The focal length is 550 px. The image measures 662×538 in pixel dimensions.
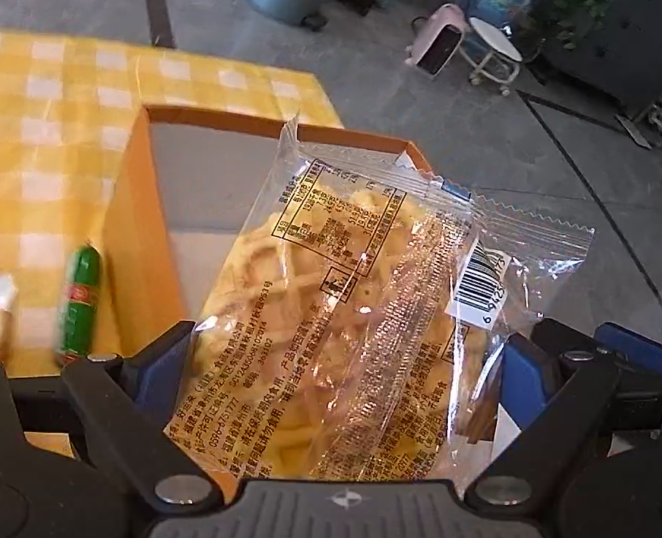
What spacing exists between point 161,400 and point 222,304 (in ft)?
0.091

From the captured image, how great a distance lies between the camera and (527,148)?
179.9cm

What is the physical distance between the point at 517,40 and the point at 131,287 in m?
2.071

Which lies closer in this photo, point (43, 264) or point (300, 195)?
point (300, 195)

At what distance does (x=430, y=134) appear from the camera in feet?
4.900

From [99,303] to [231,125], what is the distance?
0.434 ft

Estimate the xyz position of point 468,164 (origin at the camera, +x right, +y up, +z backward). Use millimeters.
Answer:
(391, 292, -1501)

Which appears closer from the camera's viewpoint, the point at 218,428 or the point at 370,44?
the point at 218,428

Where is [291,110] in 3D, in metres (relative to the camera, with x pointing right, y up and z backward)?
(-0.040, 0.160, -0.535)

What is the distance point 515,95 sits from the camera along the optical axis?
2060 millimetres

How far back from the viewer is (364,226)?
5.27 inches

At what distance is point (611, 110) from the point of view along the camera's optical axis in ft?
9.149

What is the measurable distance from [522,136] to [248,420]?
6.306ft

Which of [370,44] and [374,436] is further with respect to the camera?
[370,44]

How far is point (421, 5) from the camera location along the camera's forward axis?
209.6cm

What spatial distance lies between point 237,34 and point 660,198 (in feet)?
7.198

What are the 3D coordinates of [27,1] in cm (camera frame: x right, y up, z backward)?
(-71.0, 59.0, -100.2)

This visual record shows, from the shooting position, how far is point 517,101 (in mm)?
2029

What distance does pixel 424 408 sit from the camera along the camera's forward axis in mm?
126

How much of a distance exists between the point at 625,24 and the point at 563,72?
41.2 cm

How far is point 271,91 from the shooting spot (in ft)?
1.750

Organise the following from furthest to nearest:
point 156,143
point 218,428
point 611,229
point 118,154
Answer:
point 611,229 → point 118,154 → point 156,143 → point 218,428

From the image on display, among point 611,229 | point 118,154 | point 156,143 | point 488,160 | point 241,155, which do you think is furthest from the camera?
point 611,229
